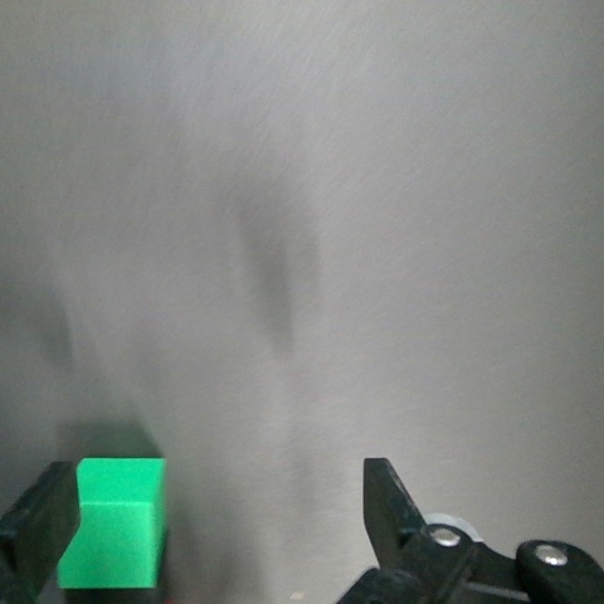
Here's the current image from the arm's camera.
Question: What's the range from the camera to the green cube? (Unit: m) A rough figure will do. Number only.
Answer: 0.18

Question: Left or right: where is the green cube relative to the jaws?
Answer: left

